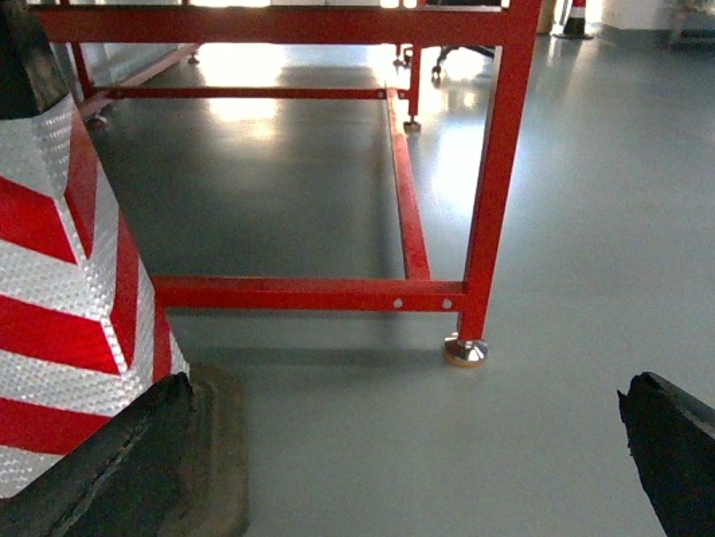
Would you say the spot at (45, 96) lies more than 70 cm from where the camera is? No.
Would you say the spot at (62, 119) lies more than 130 cm from where the camera is? No.
Would you say the spot at (495, 167) lies more than 200 cm from where the camera is? No.
Would you say the spot at (55, 504) lies more than 3.3 cm from where the camera is? Yes.
